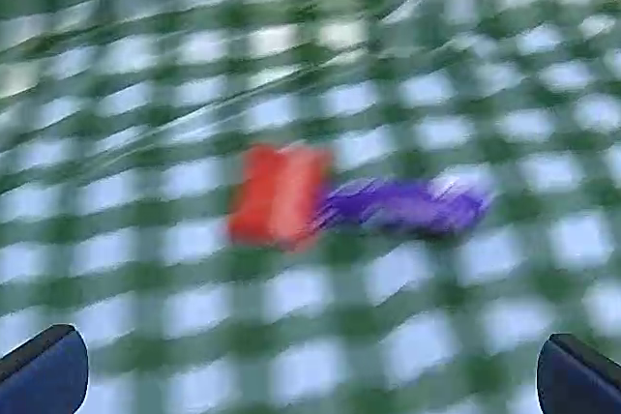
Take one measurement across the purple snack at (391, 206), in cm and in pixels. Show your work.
Real size ~ 10.3 cm
Opposite edges: (322, 205), (486, 209)
Size in pixels = sqrt((486 - 322)**2 + (209 - 205)**2) = 164 px
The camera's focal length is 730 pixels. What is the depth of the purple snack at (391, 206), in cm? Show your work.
Depth = focal length * real size / size in pixels = 730 * 10.3 / 164 = 45.8 cm
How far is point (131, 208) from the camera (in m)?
0.483
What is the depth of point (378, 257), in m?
0.428
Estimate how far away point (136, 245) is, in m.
0.457
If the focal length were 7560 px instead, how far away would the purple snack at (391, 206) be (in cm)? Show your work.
Depth = focal length * real size / size in pixels = 7560 * 10.3 / 164 = 474.8 cm
